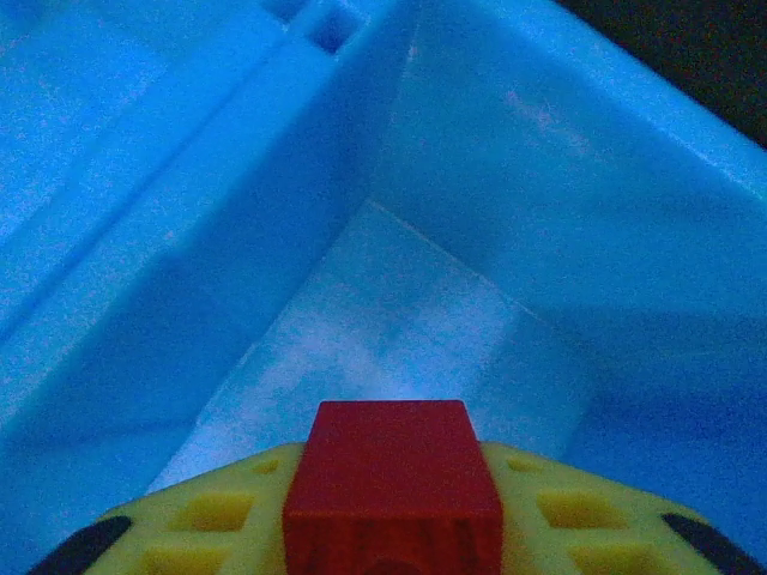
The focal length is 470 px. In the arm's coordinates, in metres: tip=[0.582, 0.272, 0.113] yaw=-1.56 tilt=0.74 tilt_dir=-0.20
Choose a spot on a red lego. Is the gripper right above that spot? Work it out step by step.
Red lego: at (392, 480)
Going straight down, the gripper lands at: (392, 466)
Gap right in the image ≈ -0.004 m
Gap up in the image ≈ 0.000 m
Image right, in the arm's axes = (cos(yaw), sin(yaw)) = (cos(-1.56), sin(-1.56)) = (0.011, -1.000)
Image up, in the arm's axes = (-sin(yaw), cos(yaw)) = (1.000, 0.011)
Move = gap right × image right + gap up × image up = -0.004 × (0.011, -1.000) + 0.000 × (1.000, 0.011) = (0.000, 0.004) m
Target = tip + move = (0.582, 0.272) + (0.000, 0.004) = (0.582, 0.276) m
Length of the move = √(0.000² + 0.004²) = 0.004 m
Lined up (within 0.02 m)? 0.004 < 0.02, so yes
